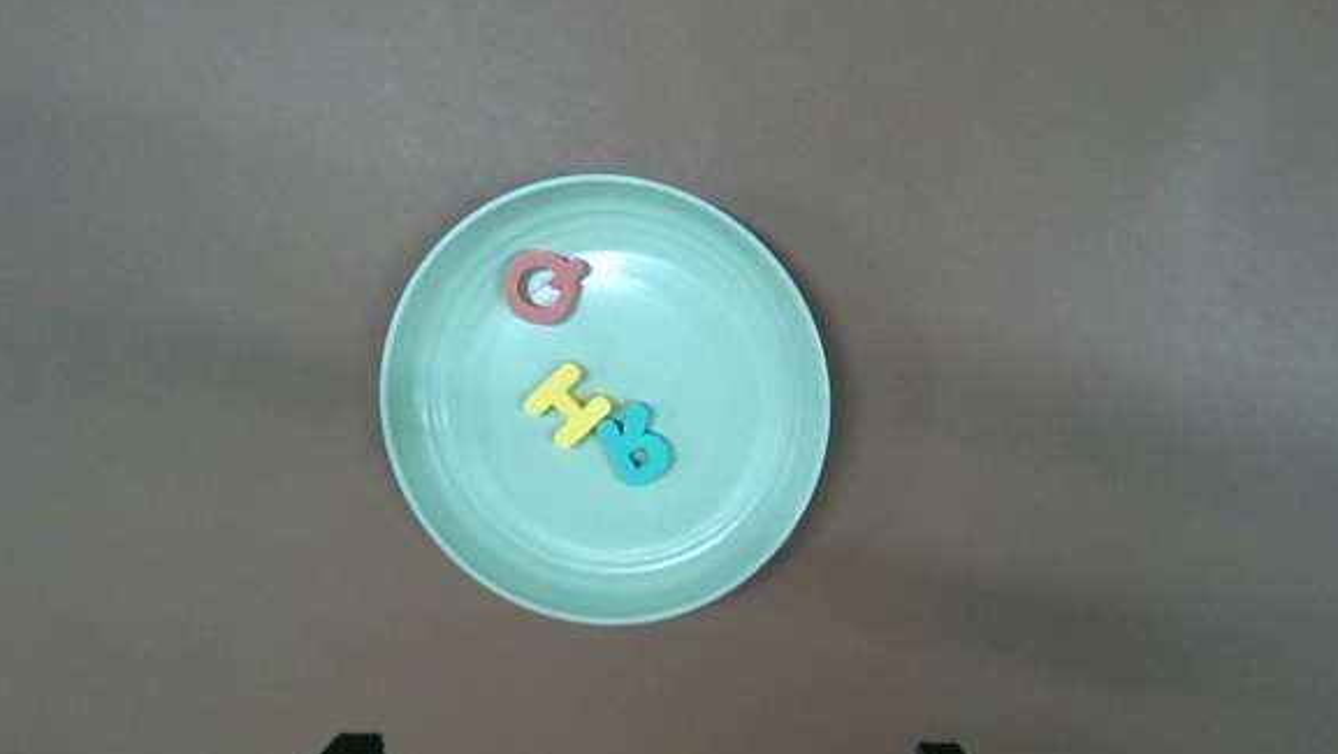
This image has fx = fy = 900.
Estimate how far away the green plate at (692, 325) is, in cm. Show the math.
Actual span ≈ 19.7 cm
Opposite edges: (381, 400), (829, 400)
Apparent span = 829 - 381 = 448 px
Distance = focal length · actual span / apparent span = 900 · 19.7 / 448 = 39.6 cm
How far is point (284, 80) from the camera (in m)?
0.40
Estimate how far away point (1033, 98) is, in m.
0.38
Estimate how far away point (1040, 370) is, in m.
0.40
